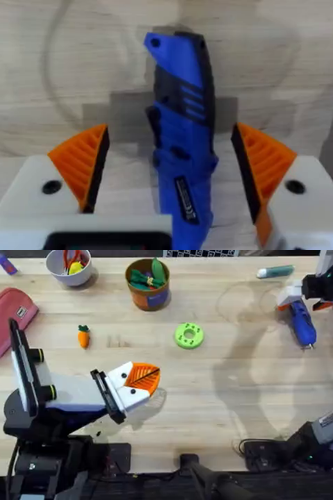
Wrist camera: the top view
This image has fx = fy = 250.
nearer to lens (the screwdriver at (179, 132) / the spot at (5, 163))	the screwdriver at (179, 132)
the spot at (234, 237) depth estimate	0.290 m
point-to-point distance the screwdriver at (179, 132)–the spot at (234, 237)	0.169 m
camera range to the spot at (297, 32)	0.211 m
